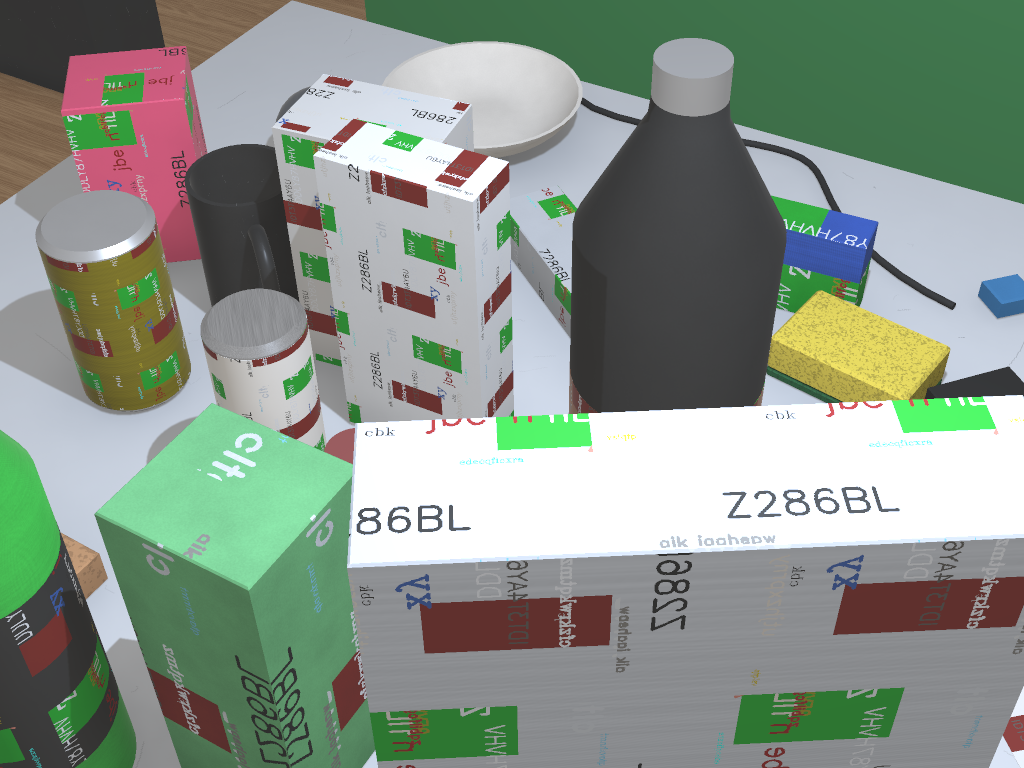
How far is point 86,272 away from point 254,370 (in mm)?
142

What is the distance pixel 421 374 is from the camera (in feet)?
2.439

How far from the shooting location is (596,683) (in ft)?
1.344

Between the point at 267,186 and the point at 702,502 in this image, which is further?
the point at 267,186

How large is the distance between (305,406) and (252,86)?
1.579 ft

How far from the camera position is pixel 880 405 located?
16.09 inches

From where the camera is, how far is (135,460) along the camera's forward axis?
0.786 m

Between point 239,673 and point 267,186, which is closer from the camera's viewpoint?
point 239,673

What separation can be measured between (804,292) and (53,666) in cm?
51.4

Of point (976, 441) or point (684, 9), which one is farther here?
point (684, 9)

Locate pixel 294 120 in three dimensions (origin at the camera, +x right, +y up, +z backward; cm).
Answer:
(-11.9, 14.4, -73.6)

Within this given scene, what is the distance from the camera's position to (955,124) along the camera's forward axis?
108.0 centimetres

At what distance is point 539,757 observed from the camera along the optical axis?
1.433 feet

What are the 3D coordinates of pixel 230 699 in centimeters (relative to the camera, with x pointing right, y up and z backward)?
(-11.6, -13.0, -55.6)

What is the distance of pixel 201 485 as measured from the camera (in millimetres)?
522

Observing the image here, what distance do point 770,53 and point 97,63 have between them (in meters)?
0.551

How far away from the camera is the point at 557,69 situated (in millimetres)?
1048
